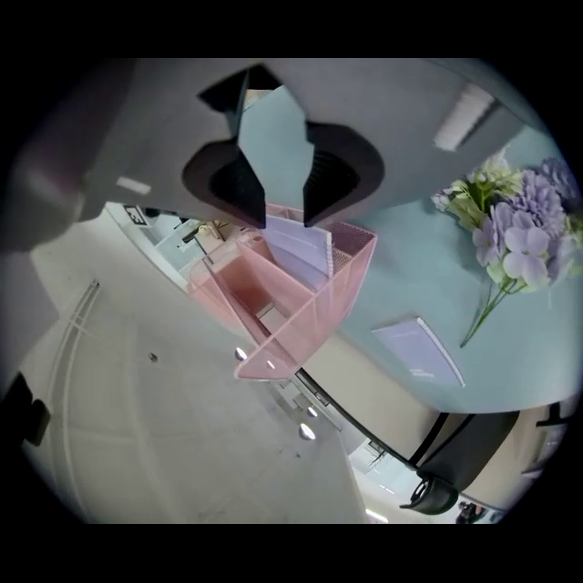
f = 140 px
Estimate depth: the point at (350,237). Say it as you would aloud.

Twenty-four centimetres.

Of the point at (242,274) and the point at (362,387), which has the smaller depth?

The point at (242,274).

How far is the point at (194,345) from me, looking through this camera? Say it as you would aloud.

Three hundred seventy centimetres.

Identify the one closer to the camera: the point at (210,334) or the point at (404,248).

The point at (404,248).

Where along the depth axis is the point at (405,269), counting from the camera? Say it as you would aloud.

Nineteen centimetres.

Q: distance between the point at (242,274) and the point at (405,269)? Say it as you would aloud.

Thirty-six centimetres.

